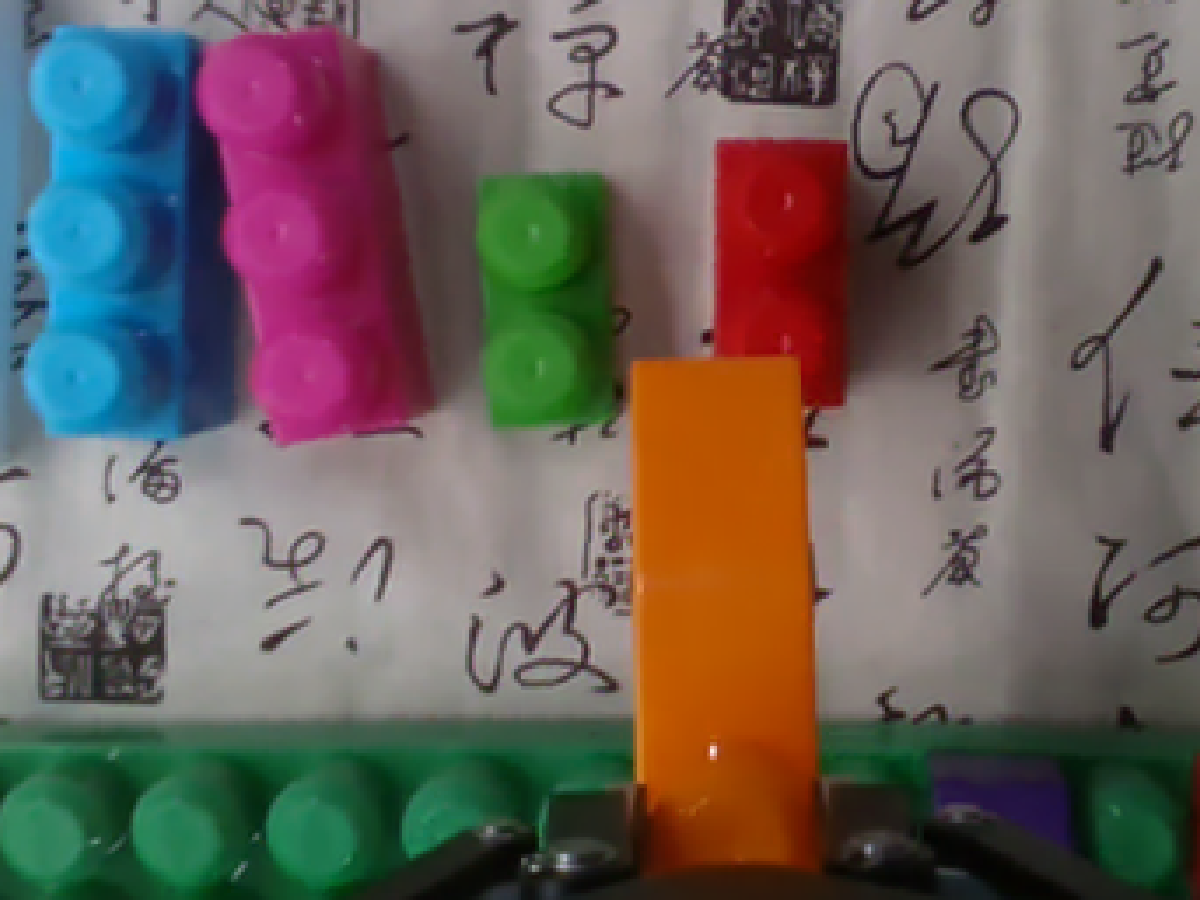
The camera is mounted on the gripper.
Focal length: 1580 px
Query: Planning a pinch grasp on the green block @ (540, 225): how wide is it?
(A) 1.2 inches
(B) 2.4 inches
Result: A
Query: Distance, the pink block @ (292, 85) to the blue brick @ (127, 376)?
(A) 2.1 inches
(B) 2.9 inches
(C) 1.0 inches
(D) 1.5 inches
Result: B
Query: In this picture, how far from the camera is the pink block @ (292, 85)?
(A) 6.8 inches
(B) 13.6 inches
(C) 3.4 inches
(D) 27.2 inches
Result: B
